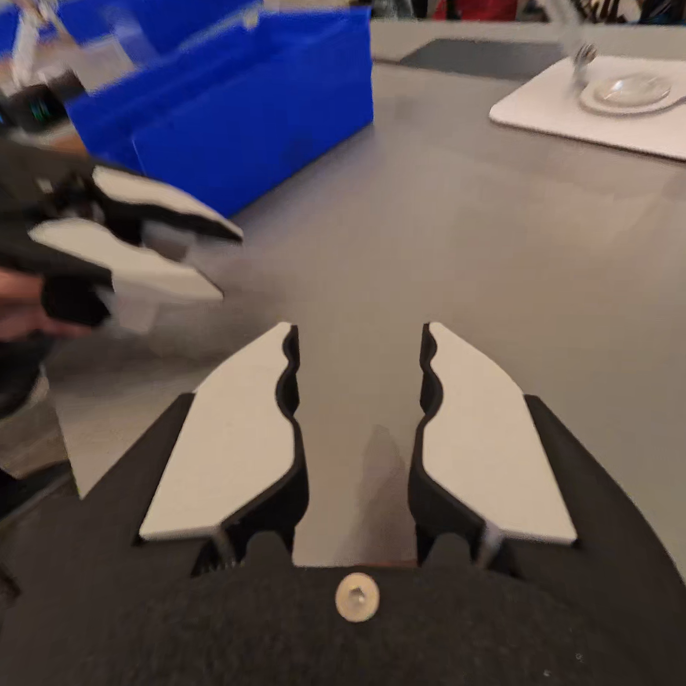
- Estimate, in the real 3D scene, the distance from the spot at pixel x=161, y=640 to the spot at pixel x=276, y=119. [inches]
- About 16.3 in
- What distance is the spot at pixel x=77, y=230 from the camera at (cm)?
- About 19.8 cm
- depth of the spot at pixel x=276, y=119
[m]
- About 0.365 m
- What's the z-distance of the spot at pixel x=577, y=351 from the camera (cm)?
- About 19.9 cm
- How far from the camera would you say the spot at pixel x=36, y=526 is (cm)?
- About 29.4 cm
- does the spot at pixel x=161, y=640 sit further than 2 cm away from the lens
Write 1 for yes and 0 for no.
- 1
